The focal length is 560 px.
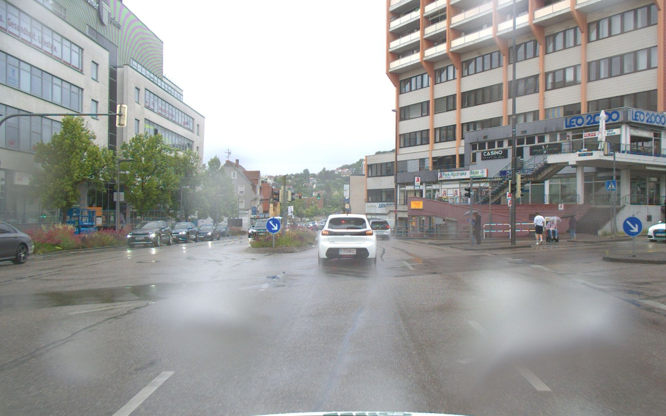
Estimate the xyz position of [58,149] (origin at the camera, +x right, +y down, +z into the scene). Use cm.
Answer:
(-2104, -394, 4205)

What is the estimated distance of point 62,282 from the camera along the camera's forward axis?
12714mm

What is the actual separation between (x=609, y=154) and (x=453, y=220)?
13.1 meters

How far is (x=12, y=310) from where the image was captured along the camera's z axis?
8930 millimetres

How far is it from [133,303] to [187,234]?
114 feet

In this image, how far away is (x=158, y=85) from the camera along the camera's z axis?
7279 cm

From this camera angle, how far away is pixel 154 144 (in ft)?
194

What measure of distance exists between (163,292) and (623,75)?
53198 millimetres

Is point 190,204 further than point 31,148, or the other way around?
point 190,204

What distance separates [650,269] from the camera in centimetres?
1457

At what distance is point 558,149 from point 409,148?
36186 mm

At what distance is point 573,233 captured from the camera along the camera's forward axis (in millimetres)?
37607

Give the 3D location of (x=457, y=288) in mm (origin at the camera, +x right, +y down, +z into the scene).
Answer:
(2363, 1589, 11091)

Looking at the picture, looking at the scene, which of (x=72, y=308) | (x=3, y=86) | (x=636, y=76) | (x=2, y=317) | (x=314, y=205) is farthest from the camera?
(x=636, y=76)

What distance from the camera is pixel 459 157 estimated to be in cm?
7035

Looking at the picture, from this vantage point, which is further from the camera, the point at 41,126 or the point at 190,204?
the point at 190,204

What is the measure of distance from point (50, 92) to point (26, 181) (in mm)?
7915

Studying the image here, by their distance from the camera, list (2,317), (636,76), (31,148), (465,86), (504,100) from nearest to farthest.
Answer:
(2,317)
(31,148)
(636,76)
(504,100)
(465,86)

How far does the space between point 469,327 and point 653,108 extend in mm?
57145

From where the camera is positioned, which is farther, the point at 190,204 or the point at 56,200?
the point at 190,204

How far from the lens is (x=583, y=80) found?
55534 millimetres

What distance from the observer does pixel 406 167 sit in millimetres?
79146

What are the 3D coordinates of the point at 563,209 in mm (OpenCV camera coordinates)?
(16979, 346, 42321)
